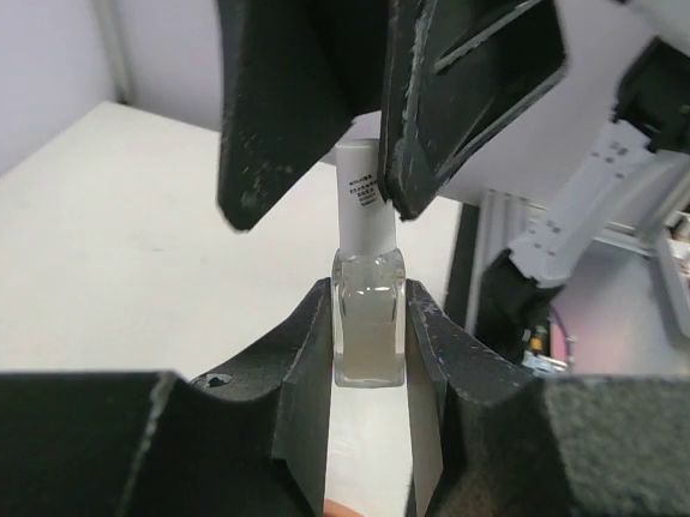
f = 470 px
Prompt: Let me know the length of the bottle at x=369, y=265. Use millimetres. Tell me briefly.
Response: The actual length of the bottle at x=369, y=265 is close to 69 millimeters.

Prompt: How wide do my fingers need to spread to hold the bottle at x=369, y=265 (millimetres)? Tell me briefly.
Response: The bottle at x=369, y=265 has a width of 20 millimeters.

